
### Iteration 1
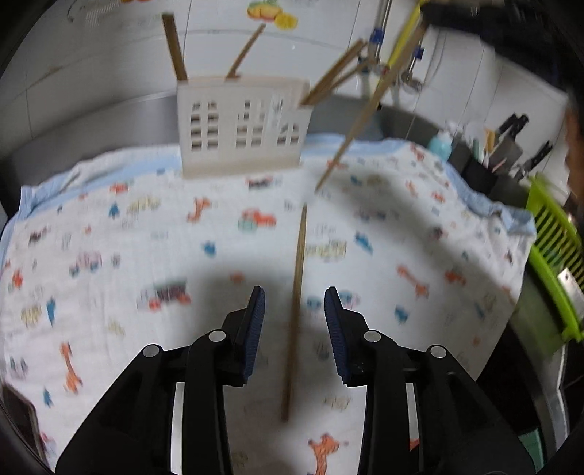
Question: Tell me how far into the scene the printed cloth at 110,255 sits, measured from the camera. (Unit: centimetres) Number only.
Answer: 18.3


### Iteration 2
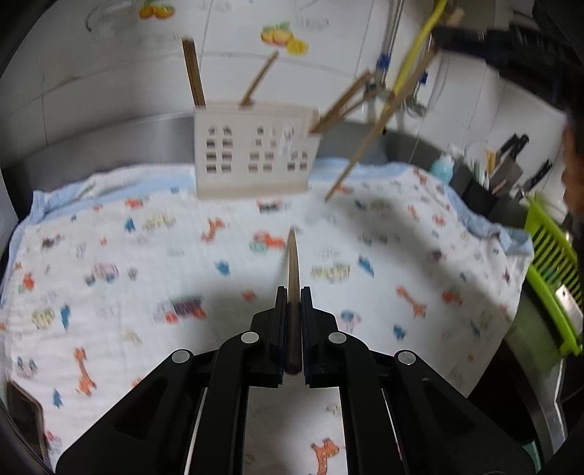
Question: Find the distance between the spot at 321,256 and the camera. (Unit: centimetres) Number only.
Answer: 28.1

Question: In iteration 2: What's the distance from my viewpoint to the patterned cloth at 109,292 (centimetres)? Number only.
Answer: 17.6

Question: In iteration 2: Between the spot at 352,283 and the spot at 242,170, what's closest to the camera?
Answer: spot at 352,283

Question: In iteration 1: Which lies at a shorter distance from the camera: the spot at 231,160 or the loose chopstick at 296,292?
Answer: loose chopstick at 296,292

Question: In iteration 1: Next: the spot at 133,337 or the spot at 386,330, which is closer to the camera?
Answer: spot at 133,337

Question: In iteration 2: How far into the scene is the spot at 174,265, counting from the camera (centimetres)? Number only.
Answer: 22.6

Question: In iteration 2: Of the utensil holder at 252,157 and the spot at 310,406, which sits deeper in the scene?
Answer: utensil holder at 252,157

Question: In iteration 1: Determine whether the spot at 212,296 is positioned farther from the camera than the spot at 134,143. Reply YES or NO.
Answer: NO

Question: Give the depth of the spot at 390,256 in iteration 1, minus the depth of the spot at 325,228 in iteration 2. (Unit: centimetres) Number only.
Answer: -6.7

